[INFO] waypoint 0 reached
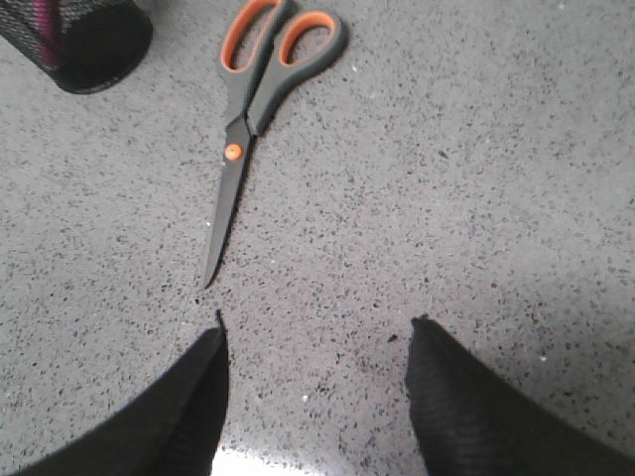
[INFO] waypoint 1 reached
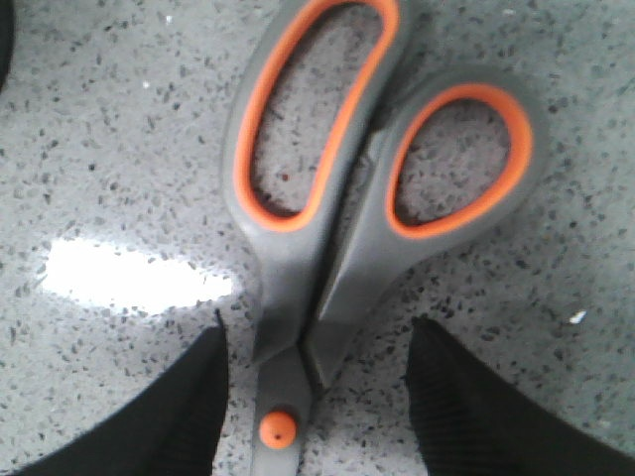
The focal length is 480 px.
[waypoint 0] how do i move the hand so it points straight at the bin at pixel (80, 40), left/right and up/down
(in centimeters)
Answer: 15.3 to the left, 7.3 up
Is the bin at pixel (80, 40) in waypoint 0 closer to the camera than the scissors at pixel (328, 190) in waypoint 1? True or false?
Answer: false
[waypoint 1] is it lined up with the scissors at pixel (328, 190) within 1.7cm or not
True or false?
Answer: false
